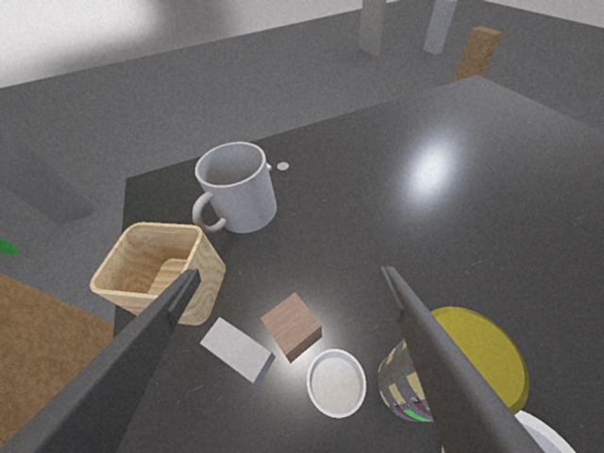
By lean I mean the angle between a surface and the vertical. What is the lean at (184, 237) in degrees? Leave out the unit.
0
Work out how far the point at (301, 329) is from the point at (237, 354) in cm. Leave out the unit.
7
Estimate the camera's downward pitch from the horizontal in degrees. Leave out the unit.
52
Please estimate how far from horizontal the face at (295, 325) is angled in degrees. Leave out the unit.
0
